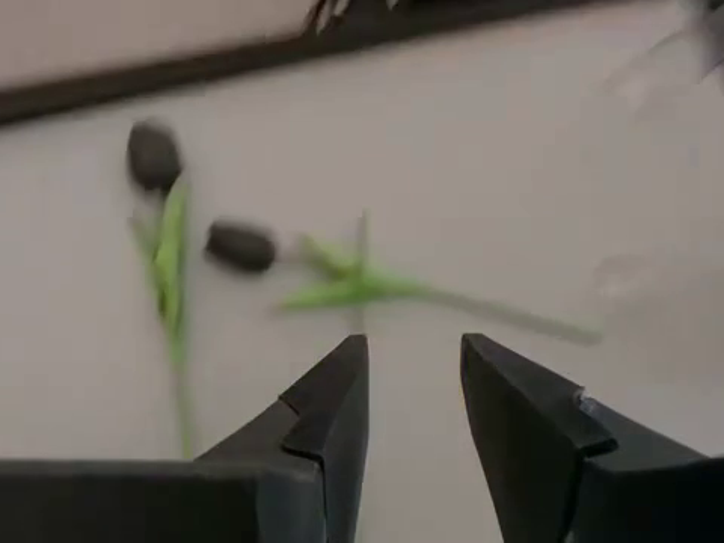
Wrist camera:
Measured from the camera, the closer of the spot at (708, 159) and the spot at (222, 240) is the spot at (222, 240).
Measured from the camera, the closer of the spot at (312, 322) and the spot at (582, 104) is the spot at (312, 322).
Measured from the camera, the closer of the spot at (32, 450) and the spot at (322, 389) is the spot at (322, 389).
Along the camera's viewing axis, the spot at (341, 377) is 0.081 meters out.
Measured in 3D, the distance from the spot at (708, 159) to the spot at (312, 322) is 0.431 meters.
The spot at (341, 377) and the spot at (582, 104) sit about 0.460 meters from each other.
